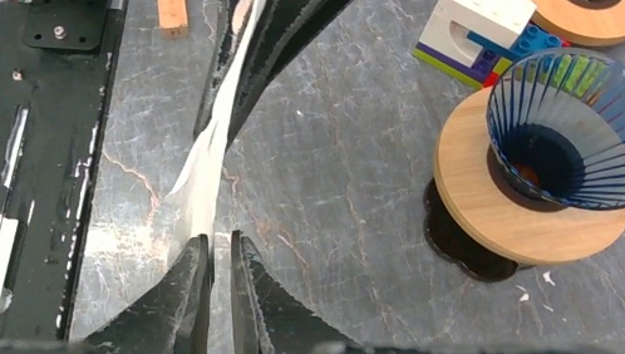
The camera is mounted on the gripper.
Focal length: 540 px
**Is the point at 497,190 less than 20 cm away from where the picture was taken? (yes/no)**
no

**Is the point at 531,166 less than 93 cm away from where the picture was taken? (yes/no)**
yes

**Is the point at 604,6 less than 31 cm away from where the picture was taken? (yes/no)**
no

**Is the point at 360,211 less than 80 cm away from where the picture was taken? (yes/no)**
yes

